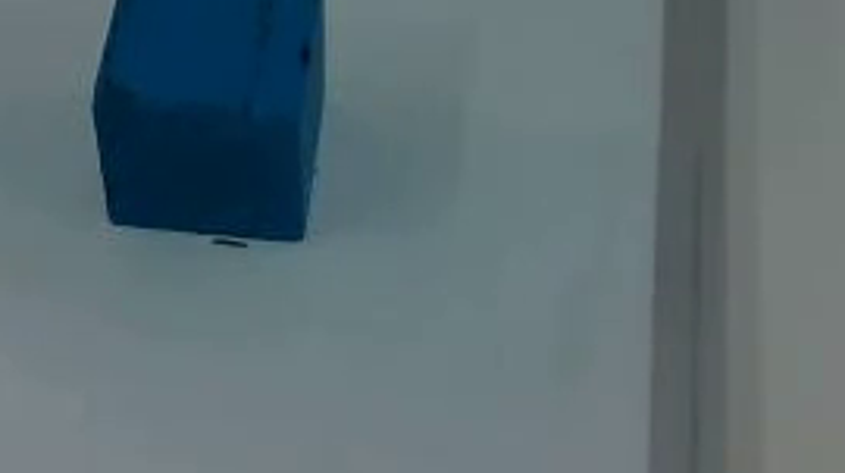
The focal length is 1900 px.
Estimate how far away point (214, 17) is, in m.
0.451
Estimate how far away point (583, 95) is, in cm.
49.9
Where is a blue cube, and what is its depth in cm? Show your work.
Location: (208, 86)
Edge pixels: (95, 87), (320, 104)
Apparent size = √((320 − 95)² + (104 − 87)²) = 226 px
Actual size ≈ 5.3 cm
Distance from the camera = focal length × actual size ÷ apparent size = 1900 × 5.3 ÷ 226 = 44.6 cm
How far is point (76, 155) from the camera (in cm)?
49.2
